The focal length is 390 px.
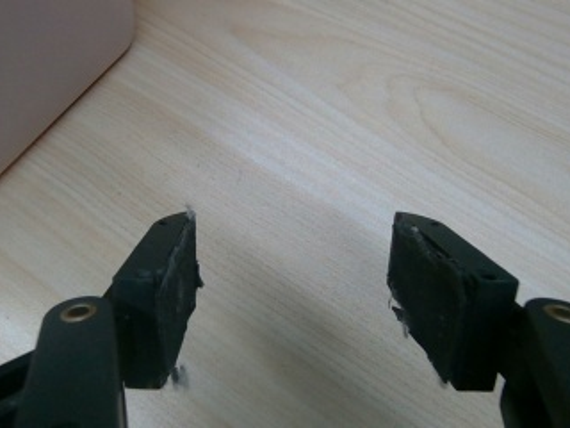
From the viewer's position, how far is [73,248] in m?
0.135

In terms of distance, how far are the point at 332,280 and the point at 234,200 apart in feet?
0.153

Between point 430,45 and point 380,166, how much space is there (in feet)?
0.229

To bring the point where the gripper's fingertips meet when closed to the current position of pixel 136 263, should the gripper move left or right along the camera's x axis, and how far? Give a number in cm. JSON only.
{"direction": "left", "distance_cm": 3.0}

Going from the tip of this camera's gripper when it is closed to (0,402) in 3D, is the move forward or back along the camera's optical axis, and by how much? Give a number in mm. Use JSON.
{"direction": "back", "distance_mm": 54}

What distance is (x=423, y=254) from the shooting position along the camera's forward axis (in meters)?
0.085

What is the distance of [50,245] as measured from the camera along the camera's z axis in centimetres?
13.4

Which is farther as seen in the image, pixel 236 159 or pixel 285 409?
pixel 236 159

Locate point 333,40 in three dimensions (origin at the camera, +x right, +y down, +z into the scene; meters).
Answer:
(0.022, -0.080, 0.179)

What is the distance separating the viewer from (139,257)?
2.93 inches

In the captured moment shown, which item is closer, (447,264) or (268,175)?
(447,264)

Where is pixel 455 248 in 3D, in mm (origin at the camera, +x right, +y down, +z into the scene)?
(34, 7, 81)

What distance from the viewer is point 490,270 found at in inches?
2.87

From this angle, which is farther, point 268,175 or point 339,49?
point 339,49

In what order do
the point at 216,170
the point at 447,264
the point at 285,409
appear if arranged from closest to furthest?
1. the point at 447,264
2. the point at 285,409
3. the point at 216,170

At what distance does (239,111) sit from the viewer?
16.1 centimetres

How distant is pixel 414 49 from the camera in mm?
180

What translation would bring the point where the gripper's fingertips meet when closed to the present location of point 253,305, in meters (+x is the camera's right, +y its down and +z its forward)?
(-0.012, 0.025, 0.020)

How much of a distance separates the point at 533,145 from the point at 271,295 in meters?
0.125

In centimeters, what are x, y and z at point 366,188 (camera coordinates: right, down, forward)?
(3.1, -1.0, 15.2)

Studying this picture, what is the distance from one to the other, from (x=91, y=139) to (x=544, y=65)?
0.659 ft

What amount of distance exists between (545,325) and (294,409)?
82mm

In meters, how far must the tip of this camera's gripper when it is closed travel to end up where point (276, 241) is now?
0.029

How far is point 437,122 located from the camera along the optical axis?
0.166 metres

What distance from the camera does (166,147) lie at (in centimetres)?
15.2

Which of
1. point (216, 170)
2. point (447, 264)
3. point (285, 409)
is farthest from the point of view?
point (216, 170)
